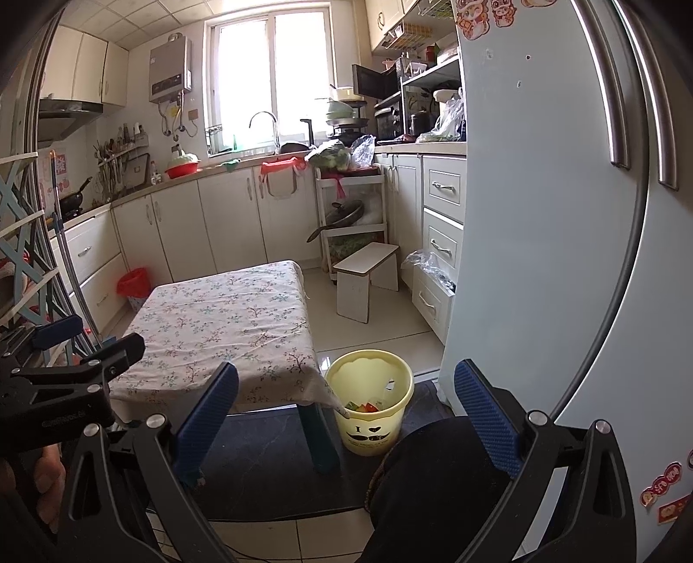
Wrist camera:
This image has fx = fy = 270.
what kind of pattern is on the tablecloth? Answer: a small floral print
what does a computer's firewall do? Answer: filters network traffic to block unwanted connections
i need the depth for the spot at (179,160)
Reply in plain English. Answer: Seen from the camera, the spot at (179,160) lies at a depth of 1.33 metres.
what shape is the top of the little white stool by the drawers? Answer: it's a flat rectangle.
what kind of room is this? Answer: it's a kitchen with white cabinets and a tiled floor.
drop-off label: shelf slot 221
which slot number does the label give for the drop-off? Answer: slot 221
